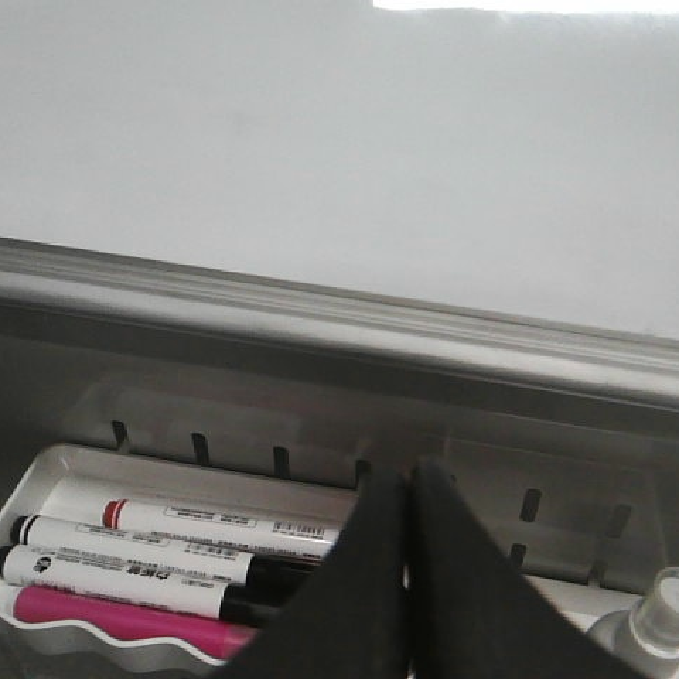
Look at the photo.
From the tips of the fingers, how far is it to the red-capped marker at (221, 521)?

9.5 inches.

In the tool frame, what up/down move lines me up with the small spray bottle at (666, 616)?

4.7 inches down.

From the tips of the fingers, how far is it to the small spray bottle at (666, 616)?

7.2 inches.

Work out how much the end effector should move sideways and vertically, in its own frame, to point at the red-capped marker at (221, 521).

3.5 inches left and 5.3 inches down.

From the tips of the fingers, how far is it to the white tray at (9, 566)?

10.5 inches.

